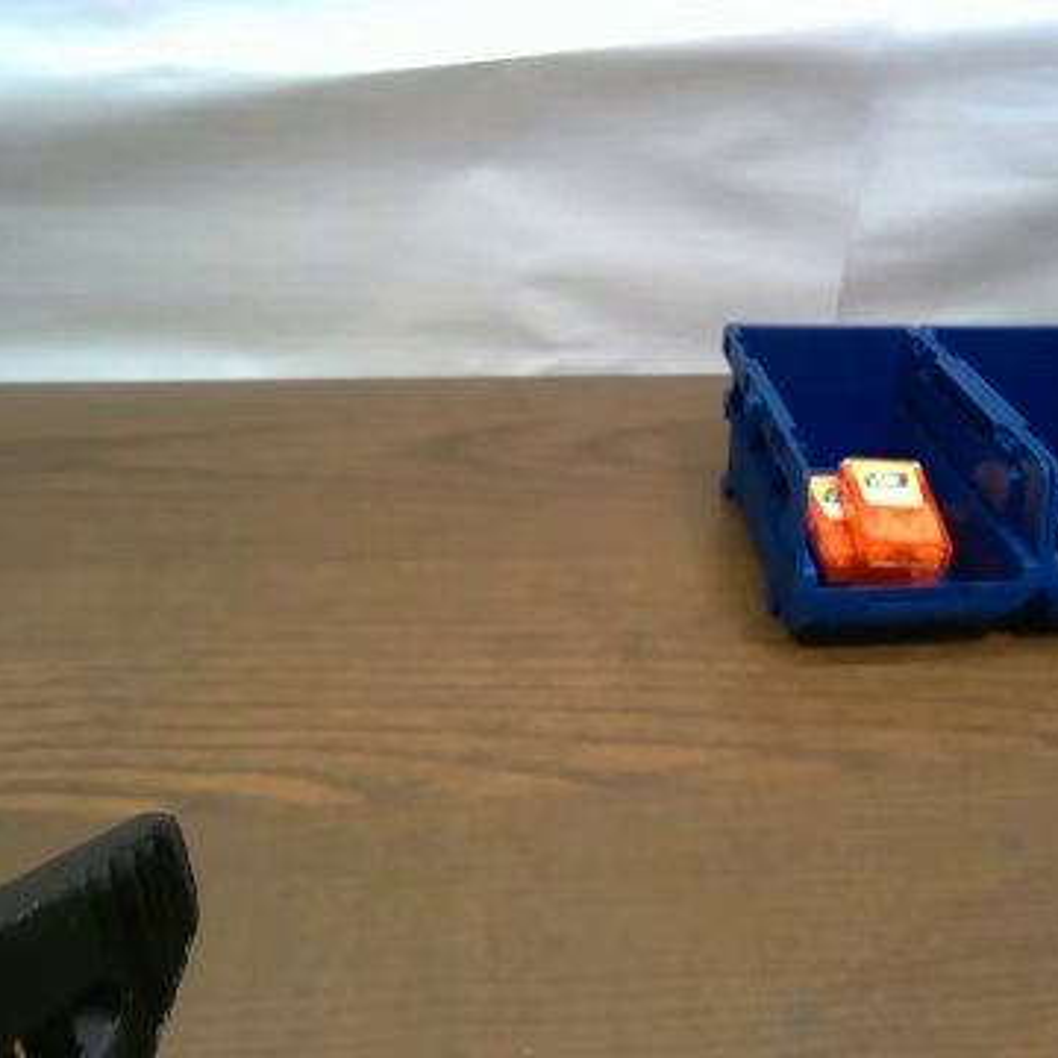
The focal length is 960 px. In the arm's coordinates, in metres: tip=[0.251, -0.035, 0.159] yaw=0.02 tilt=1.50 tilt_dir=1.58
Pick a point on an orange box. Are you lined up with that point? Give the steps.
Orange box: pixel (897, 527)
Spot straight below the gripper: below the image
Offset right in the image ≈ 0.096 m
Offset up in the image ≈ 0.273 m
Image right, in the arm's axes = (cos(yaw), sin(yaw)) = (cos(0.02), sin(0.02)) = (1.000, 0.020)
Image up, in the arm's axes = (-sin(yaw), cos(yaw)) = (-0.020, 1.000)
Move = offset right × image right + offset up × image up = 0.096 × (1.000, 0.020) + 0.273 × (-0.020, 1.000) = (0.091, 0.275) m
Target = tip + move = (0.251, -0.035) + (0.091, 0.275) = (0.342, 0.240) m
Distance to move = √(0.091² + 0.275²) = 0.290 m
Lined up (within 0.02 m)? 0.290 ≥ 0.02, so no
